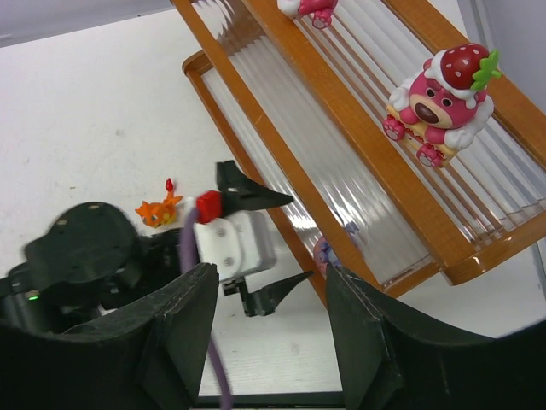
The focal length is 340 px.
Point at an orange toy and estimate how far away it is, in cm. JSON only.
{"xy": [156, 213], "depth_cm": 50.5}
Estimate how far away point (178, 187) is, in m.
0.564
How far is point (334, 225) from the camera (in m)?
0.342
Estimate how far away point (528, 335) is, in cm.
3.3
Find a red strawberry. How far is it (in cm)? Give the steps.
Pixel: (459, 64)
Opposite edges: (444, 53), (475, 71)
Span in pixels = √((475 - 444)² + (71 - 53)²) = 36 px
Actual span ≈ 1.7 cm
Distance = focal length · actual span / span in pixels = 340 · 1.7 / 36 = 16.1 cm
